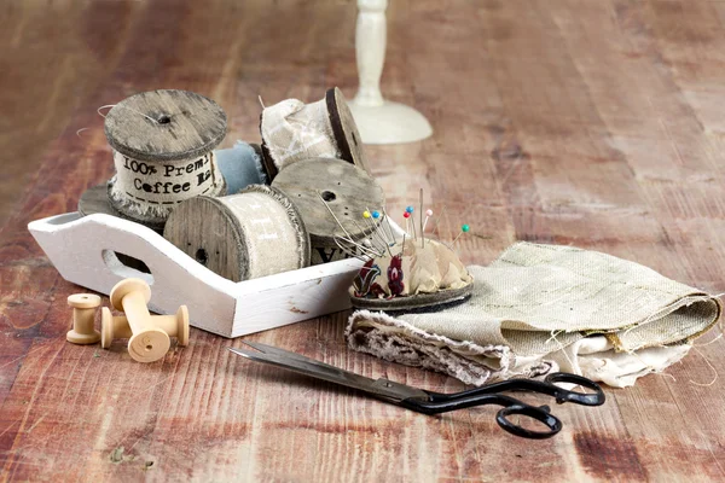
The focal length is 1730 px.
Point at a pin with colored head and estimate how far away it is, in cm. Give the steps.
Location: (376, 228)
Opposite edges: (366, 209), (390, 255)
Size in the image = √((390 - 366)² + (255 - 209)²) = 52 px
Physical size ≈ 3.3 cm
Distance from the camera = focal length × physical size / size in the image = 1730 × 3.3 / 52 = 109.8 cm
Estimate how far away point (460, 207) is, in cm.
132.7
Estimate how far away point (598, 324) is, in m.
1.024
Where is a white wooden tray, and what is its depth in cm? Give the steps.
Location: (187, 278)
Opposite edges: (28, 227), (347, 307)
Size in the image = √((347 - 28)² + (307 - 227)²) = 329 px
Physical size ≈ 20.3 cm
Distance from the camera = focal length × physical size / size in the image = 1730 × 20.3 / 329 = 106.7 cm
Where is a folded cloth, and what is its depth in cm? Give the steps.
Location: (549, 319)
Opposite edges: (346, 333), (719, 308)
Size in the image = √((719 - 346)² + (333 - 308)²) = 374 px
Physical size ≈ 22.4 cm
Distance from the camera = focal length × physical size / size in the image = 1730 × 22.4 / 374 = 103.6 cm
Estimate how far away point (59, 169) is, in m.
1.384
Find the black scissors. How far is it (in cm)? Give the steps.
Location: (444, 400)
Opposite edges: (230, 349), (599, 403)
Size in the image = √((599 - 230)² + (403 - 349)²) = 373 px
Physical size ≈ 20.9 cm
Distance from the camera = focal length × physical size / size in the image = 1730 × 20.9 / 373 = 96.9 cm
